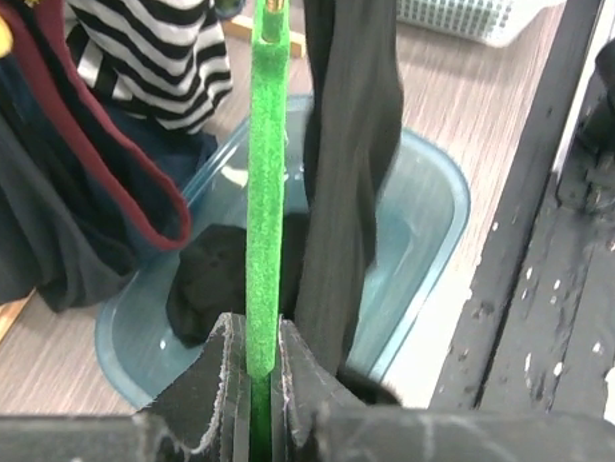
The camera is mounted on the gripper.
Depth of the point at 594,16 from the viewer in centimeters? approximately 71.8 cm
Between the point at 66,210 and the point at 22,130, which is nearer the lens? the point at 22,130
How far away does the point at 482,361 sit from the point where this was shot in centimeters? approximately 52.4 cm
Camera-to-point at 415,430 range in centimeters? approximately 3.4 cm
